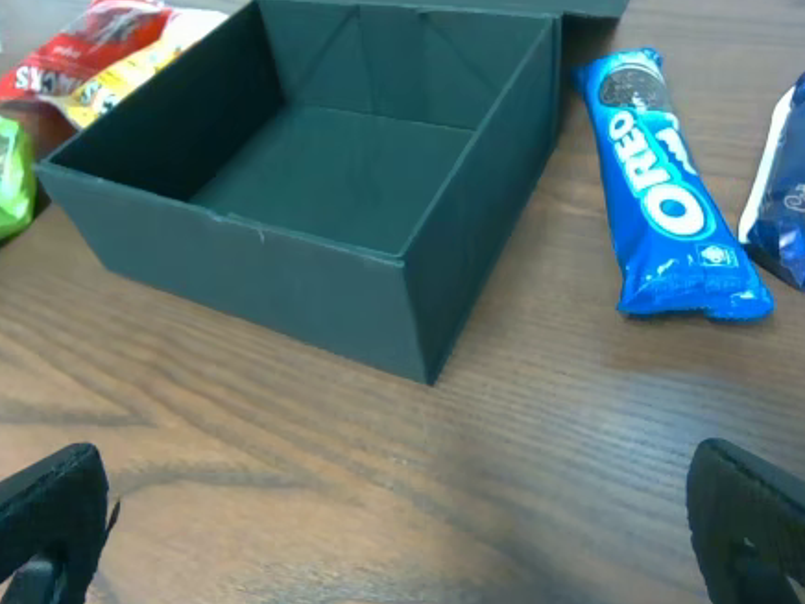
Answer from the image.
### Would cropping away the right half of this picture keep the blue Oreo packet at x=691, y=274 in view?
no

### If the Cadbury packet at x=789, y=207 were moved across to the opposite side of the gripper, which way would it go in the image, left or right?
left

